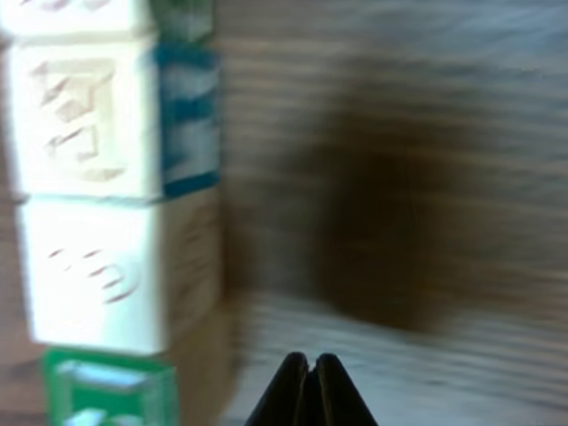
> Facing the same way as the lens, would the pale block near (120, 260) be off to your right or left?
left
> Measuring sideways from the green block near (112, 391), which edge of the frame, left or right, could a ruler reach only in the longest distance?
right
> Rotate this image 180 degrees: would the pale block near (120, 260) then appear lower than the green block near (112, 391)?
yes
> Moving the green block near (112, 391) away from the photo's centre by pushing: which side is the pusher on, right or left?
right
